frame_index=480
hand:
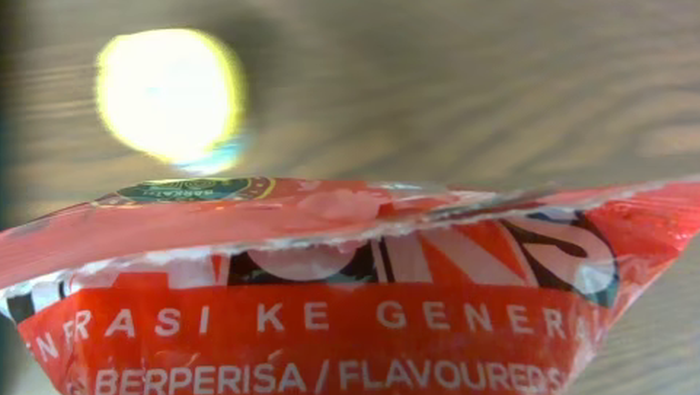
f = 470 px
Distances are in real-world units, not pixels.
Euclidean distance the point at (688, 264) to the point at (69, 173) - 15 inches
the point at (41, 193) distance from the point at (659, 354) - 16 inches
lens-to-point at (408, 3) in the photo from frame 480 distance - 13 inches
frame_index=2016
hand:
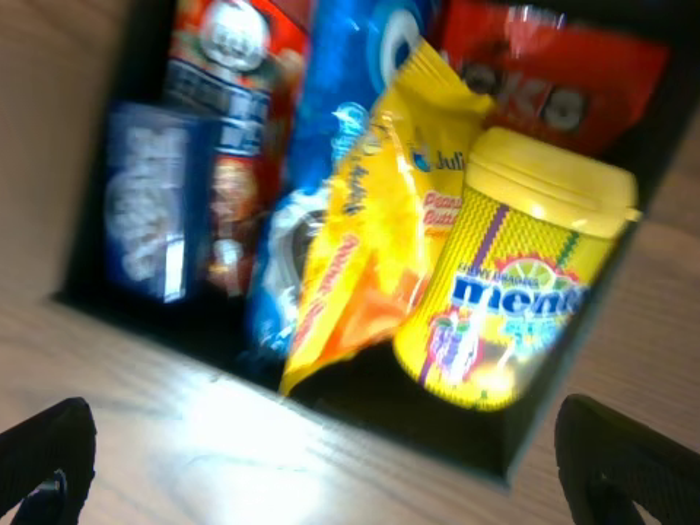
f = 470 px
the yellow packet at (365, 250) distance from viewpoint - 6 inches
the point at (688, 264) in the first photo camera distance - 12 inches
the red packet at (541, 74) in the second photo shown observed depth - 7 inches
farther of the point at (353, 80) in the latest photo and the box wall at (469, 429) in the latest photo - The box wall at (469, 429) in the latest photo
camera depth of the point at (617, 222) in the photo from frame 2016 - 6 inches
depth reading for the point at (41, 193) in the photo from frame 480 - 11 inches
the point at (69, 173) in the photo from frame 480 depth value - 11 inches
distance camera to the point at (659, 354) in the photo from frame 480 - 12 inches
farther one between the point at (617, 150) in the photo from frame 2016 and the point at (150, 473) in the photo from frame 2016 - The point at (150, 473) in the photo from frame 2016
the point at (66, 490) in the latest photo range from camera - 3 inches
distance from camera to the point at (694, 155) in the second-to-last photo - 13 inches
